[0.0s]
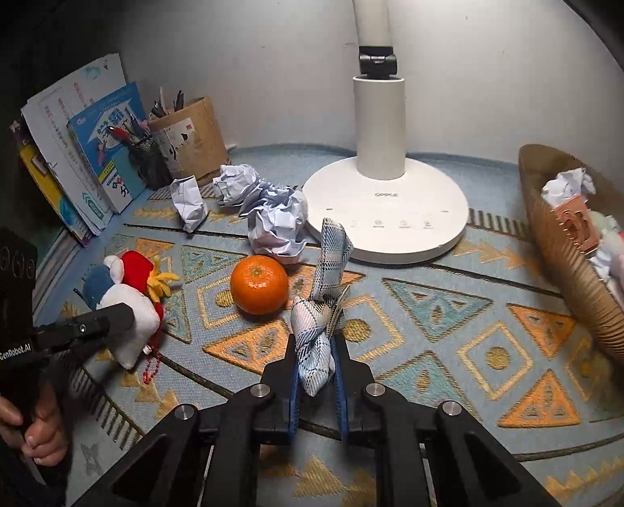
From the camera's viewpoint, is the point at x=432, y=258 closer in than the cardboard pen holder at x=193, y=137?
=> yes
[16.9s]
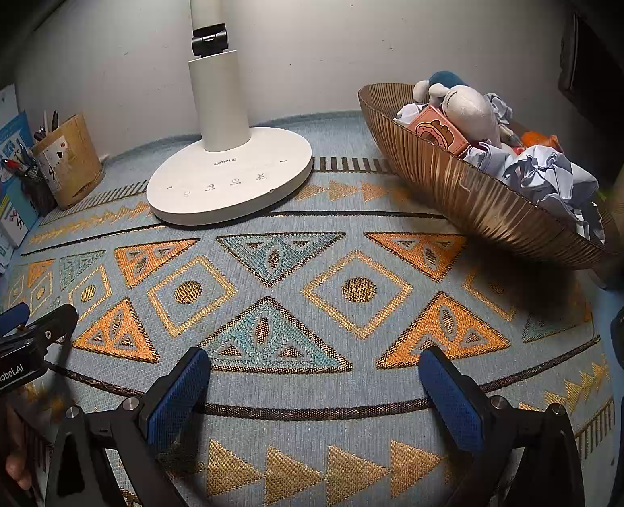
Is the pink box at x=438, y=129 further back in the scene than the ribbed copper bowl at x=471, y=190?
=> yes
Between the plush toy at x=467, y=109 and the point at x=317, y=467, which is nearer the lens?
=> the point at x=317, y=467
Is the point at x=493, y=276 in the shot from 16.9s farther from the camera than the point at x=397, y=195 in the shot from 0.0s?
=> no
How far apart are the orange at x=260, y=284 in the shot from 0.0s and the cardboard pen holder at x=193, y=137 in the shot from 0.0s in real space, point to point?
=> 24.8 centimeters
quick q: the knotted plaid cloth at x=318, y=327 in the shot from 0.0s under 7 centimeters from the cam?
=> no
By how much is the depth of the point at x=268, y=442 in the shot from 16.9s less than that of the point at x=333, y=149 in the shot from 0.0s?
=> 22.8 centimeters
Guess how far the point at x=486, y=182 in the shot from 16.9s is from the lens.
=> 8.8 centimeters
